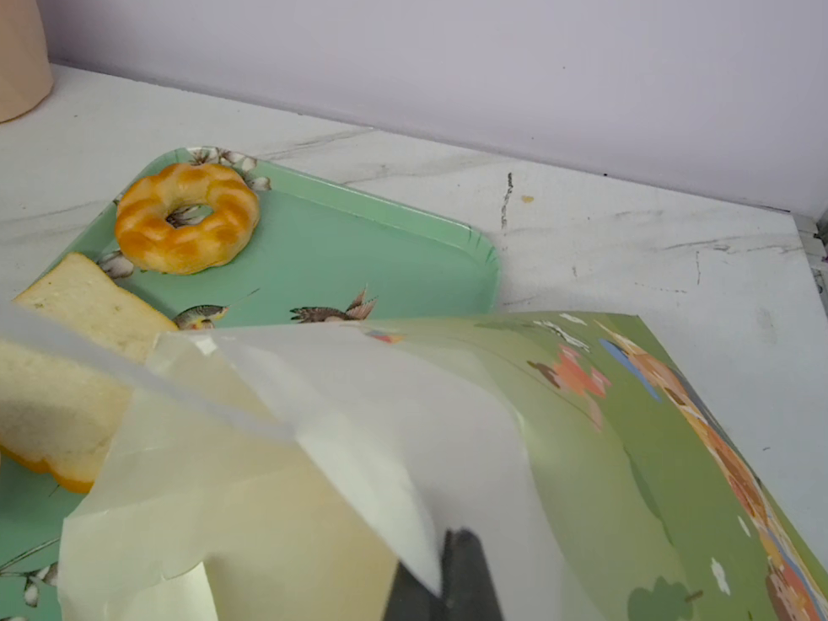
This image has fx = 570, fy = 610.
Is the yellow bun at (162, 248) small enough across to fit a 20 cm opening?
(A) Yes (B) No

A

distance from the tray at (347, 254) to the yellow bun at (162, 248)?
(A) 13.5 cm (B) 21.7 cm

A

